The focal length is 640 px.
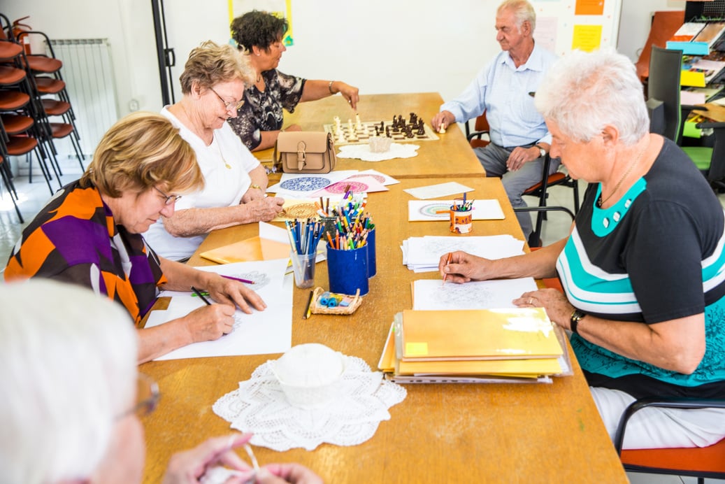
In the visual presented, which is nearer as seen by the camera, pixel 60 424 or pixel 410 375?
pixel 60 424

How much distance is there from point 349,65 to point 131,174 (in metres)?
4.49

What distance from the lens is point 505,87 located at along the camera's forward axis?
3.83 meters

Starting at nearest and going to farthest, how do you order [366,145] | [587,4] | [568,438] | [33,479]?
[33,479] < [568,438] < [366,145] < [587,4]

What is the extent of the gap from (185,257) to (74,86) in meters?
4.22

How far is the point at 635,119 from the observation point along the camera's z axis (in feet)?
4.71

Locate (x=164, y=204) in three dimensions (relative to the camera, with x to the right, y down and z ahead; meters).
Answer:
(-0.50, -0.09, 1.61)

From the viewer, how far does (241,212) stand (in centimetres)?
220

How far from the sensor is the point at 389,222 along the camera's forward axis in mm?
2158

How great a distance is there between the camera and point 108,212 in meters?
1.57

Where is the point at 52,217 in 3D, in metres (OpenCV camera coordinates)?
(-0.71, -0.06, 1.45)

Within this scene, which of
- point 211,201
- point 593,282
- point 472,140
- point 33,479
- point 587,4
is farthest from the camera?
point 587,4

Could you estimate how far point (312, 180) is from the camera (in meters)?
2.66

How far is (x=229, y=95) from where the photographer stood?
238 centimetres

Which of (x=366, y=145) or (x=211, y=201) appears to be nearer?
(x=211, y=201)

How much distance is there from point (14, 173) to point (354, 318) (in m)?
5.19

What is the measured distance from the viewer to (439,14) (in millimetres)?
5570

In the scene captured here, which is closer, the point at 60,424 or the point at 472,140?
the point at 60,424

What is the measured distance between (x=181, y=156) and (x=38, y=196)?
4.17m

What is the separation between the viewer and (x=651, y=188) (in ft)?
4.57

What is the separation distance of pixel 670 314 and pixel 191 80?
1.80 meters

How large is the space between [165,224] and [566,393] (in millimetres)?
1444

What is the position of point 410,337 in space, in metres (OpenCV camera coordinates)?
(0.10, 0.19, 1.30)
